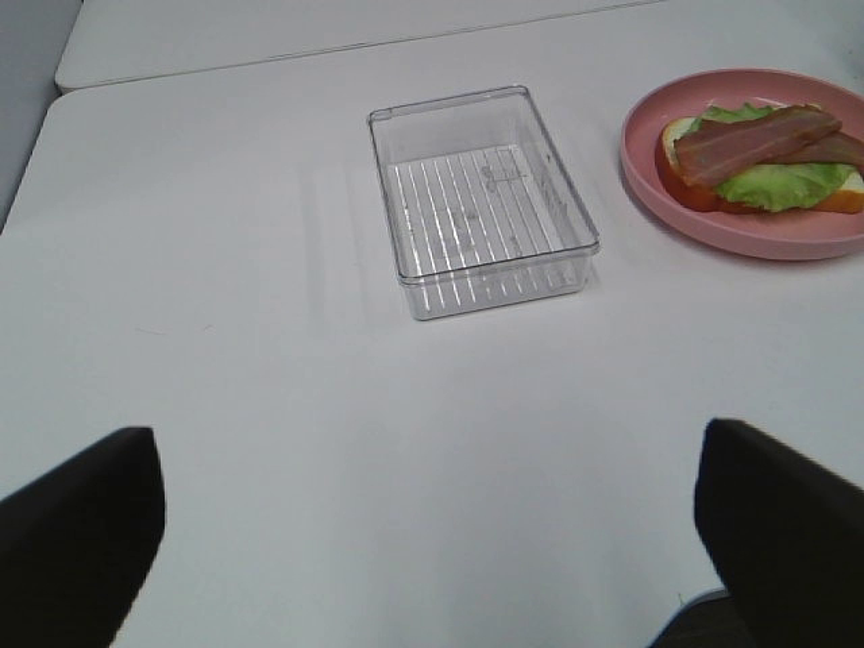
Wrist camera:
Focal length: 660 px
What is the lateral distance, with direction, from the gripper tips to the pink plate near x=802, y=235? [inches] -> right by 10.6
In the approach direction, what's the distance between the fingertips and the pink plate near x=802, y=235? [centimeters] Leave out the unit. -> 35.3
